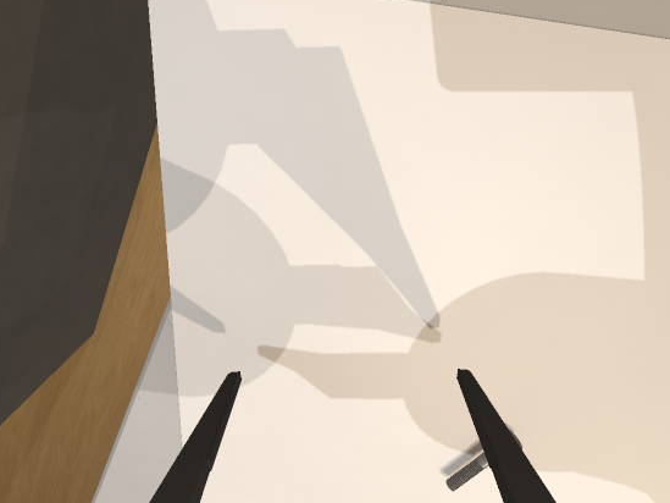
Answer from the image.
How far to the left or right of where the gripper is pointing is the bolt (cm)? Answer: Right 5.9 centimeters.
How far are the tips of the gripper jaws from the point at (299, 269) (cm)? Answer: 4.4 centimeters.
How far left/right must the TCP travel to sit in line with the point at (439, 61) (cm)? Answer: Right 2.7 centimeters.
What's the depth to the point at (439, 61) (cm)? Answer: 11.9 centimeters.
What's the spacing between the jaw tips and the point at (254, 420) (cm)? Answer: 6.3 centimeters.
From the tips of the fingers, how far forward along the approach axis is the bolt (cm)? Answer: 0.9 centimeters.
